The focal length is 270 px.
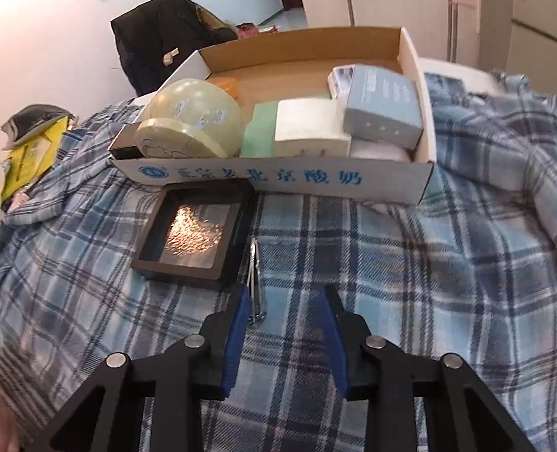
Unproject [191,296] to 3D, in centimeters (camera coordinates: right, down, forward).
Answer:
(-5.2, 4.2, 15.0)

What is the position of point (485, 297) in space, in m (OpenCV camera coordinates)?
(0.103, 0.036, 0.099)

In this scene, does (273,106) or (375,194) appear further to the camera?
(273,106)

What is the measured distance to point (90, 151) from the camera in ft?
0.93

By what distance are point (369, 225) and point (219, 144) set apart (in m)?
0.10

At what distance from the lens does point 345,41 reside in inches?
8.55

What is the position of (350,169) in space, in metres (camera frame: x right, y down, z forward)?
(0.037, -0.029, 0.132)

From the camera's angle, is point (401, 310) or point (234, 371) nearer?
point (234, 371)

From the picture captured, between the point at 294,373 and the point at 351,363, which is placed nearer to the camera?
the point at 351,363

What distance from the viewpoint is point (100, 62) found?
4.068 feet

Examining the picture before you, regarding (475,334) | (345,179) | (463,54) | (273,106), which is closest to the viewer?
(475,334)

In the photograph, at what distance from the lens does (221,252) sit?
140 mm

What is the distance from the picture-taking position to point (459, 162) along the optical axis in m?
0.15

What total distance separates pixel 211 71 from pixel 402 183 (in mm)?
282

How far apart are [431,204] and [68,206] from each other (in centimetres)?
37.3

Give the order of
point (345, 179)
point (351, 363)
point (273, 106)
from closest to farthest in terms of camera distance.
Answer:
point (351, 363), point (345, 179), point (273, 106)

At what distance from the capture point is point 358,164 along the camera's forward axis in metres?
0.13

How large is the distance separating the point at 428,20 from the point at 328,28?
1.25m

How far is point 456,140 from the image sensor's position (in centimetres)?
14.7

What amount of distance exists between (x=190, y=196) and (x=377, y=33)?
0.23 metres

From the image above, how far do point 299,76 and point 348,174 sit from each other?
16.3cm

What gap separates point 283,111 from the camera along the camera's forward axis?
166mm

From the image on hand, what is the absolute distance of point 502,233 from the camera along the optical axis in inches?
4.48
